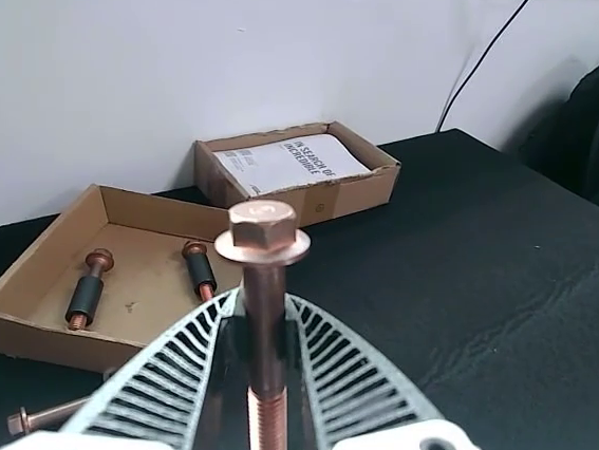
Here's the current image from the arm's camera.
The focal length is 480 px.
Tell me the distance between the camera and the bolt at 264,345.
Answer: 12.4 centimeters
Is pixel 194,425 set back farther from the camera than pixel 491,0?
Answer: no
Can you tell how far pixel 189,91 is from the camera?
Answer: 52.9 centimeters
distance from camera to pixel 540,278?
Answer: 55.0 centimeters
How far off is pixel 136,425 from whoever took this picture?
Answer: 8.5 centimeters
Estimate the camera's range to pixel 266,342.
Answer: 12.4 centimeters
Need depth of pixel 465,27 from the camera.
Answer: 74.4 centimeters
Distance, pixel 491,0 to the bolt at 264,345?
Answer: 78.6 centimeters
